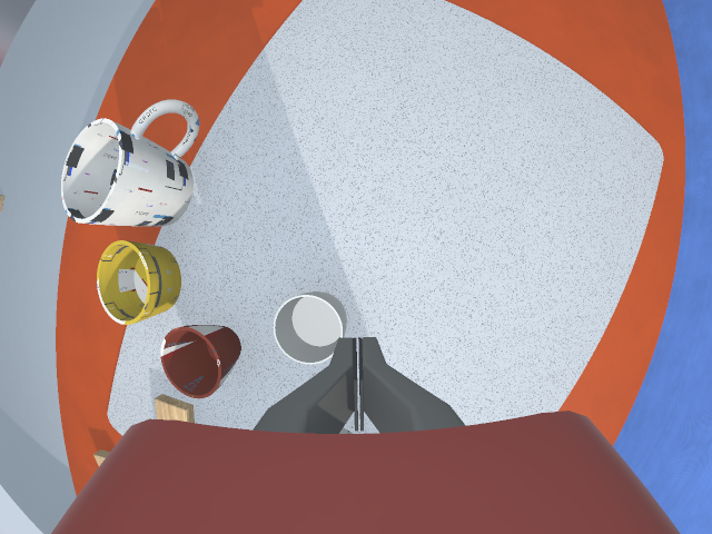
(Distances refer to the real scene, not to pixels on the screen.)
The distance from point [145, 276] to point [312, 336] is 17 cm.
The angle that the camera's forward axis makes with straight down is 6°.
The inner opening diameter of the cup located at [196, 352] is 5 cm.
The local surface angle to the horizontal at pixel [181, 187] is 86°.
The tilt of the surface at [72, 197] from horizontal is 89°.
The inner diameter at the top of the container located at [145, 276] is 6 cm.
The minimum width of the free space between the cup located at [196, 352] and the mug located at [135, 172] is 9 cm.
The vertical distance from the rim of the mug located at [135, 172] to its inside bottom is 9 cm.
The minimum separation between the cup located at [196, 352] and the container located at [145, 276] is 3 cm.
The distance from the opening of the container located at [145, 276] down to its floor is 5 cm.
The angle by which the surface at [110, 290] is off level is 87°.
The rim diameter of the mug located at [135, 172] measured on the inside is 7 cm.
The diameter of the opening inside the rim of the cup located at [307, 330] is 4 cm.
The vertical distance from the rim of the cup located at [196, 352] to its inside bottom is 5 cm.
